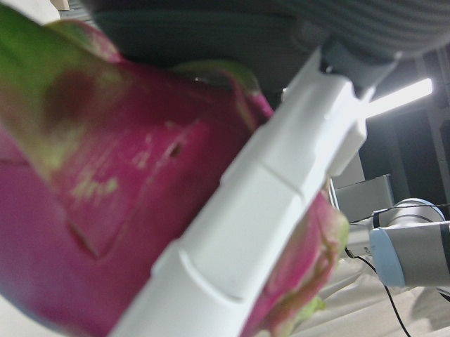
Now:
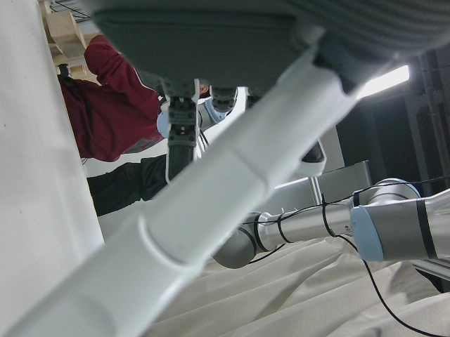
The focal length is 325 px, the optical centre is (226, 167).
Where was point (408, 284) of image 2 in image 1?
[431, 310]
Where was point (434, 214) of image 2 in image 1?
out of view
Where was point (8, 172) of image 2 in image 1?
hidden
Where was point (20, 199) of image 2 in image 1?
hidden
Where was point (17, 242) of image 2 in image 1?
hidden
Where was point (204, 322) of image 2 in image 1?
out of view
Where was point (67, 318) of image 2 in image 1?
out of view
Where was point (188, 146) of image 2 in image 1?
moved
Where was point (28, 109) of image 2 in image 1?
hidden
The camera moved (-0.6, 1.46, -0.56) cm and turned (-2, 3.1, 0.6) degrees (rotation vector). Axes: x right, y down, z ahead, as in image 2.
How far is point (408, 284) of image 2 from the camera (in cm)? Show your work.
Same point in image 1: (431, 310)
Lens distortion: small
Corrected for the turn = (431, 310) rotated by (2, -3.1, -0.6) degrees = (406, 290)
Parallax in y = 290 - 284 = 6 px, too small to triangulate
Depth ≈ 83.6 cm
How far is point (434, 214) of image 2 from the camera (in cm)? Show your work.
Same point in image 1: out of view, so can't triangulate
Depth ≈ 57.0 cm
